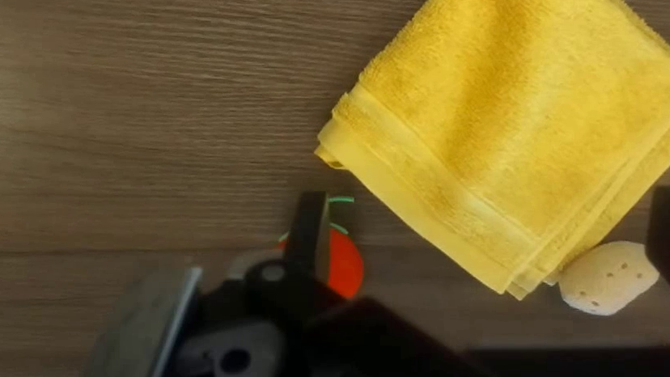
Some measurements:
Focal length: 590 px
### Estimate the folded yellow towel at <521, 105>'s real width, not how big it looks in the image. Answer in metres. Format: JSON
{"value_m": 0.176}

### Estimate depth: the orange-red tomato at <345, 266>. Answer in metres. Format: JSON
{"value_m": 0.372}

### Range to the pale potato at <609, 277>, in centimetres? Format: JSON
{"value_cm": 37.1}

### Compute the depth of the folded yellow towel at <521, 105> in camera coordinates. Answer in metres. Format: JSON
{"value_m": 0.337}

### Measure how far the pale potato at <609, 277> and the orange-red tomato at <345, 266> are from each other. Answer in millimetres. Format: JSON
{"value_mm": 166}

